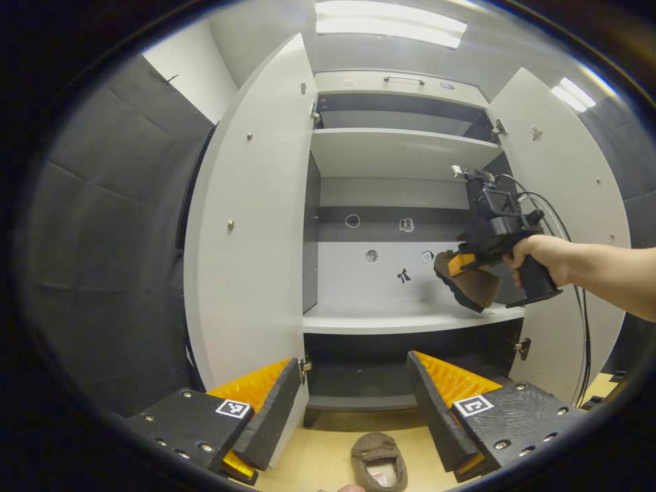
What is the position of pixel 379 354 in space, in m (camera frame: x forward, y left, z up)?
(0.559, -0.146, -0.364)

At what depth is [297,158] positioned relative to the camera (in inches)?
13.25

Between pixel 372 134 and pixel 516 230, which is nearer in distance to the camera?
pixel 516 230

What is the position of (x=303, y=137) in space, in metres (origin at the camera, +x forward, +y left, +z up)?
(0.360, 0.050, 0.228)

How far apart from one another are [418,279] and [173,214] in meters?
1.10

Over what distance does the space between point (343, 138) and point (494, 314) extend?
558 millimetres

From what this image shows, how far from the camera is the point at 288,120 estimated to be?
10.65 inches

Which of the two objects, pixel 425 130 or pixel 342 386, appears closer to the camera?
pixel 342 386

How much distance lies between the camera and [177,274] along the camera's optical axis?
865 mm

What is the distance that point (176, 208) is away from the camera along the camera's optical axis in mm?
883

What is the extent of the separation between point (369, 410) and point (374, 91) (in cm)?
82.2

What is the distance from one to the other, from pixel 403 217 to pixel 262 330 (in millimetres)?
580

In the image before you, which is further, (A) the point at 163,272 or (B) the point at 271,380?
(A) the point at 163,272

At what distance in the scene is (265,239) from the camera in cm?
23.5

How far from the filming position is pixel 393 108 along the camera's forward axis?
1.589 ft

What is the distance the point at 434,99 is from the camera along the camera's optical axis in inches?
16.03

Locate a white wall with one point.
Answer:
(199, 64)

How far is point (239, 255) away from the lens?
0.591 feet
